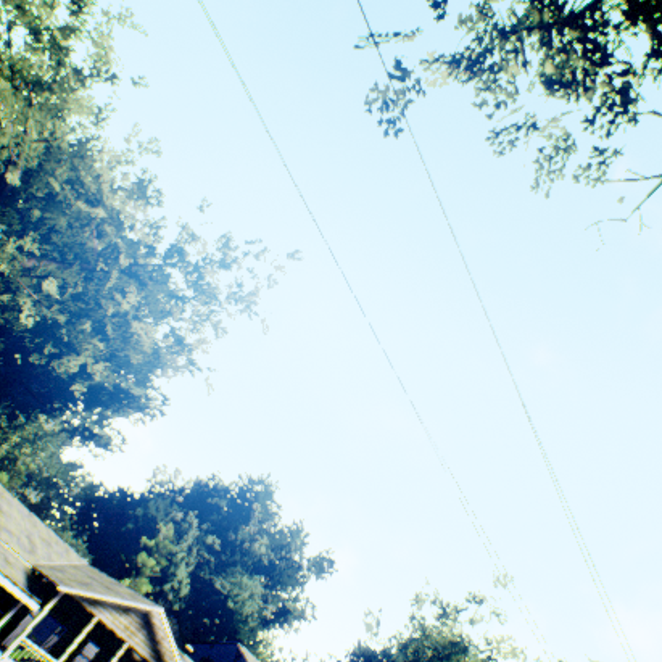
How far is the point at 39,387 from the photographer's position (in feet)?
214

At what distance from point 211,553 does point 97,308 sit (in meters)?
50.9

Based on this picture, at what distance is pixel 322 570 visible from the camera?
67.4m

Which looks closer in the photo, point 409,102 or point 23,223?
point 409,102

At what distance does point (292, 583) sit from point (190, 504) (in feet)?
54.5

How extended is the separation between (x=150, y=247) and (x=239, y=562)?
5086cm

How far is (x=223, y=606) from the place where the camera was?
62.5m

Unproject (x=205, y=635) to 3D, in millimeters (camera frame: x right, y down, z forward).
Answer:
(-14750, 35889, 59889)

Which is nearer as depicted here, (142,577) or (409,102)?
(409,102)

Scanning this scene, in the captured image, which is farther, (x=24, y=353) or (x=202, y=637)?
(x=202, y=637)

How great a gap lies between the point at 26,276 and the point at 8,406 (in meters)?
51.1

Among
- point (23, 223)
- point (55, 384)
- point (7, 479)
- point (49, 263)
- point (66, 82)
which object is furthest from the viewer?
point (7, 479)

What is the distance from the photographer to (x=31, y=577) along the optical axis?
27.1 metres

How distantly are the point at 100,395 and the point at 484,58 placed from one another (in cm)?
5825

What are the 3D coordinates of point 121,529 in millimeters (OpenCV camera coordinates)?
(-25192, 23991, 61878)

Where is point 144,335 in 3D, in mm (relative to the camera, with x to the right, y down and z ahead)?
(-7399, 242, 20554)

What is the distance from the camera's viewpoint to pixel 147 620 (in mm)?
28677

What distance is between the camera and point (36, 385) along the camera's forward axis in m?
64.9

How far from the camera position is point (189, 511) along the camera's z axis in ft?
214

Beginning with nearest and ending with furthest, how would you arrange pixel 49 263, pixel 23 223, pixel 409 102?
pixel 409 102 < pixel 49 263 < pixel 23 223

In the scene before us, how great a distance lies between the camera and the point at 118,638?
3228 cm

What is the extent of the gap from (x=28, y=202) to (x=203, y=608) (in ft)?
180

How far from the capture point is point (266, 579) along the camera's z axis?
214 ft
